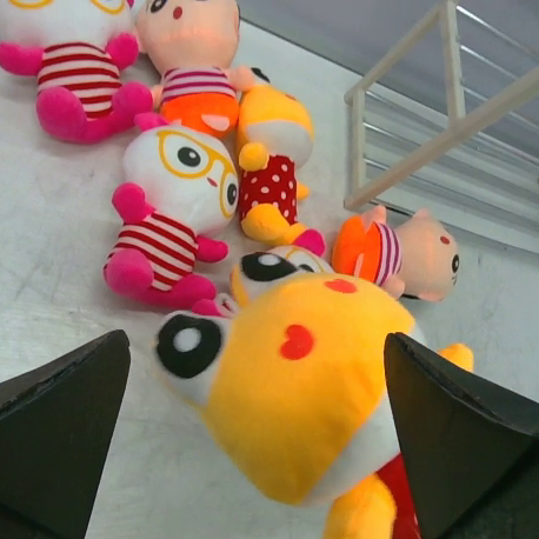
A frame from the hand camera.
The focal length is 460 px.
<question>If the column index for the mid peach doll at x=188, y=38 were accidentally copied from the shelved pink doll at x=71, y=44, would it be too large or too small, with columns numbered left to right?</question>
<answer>too small</answer>
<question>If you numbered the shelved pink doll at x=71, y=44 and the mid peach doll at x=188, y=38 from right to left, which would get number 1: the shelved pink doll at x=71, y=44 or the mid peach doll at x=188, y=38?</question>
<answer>the mid peach doll</answer>
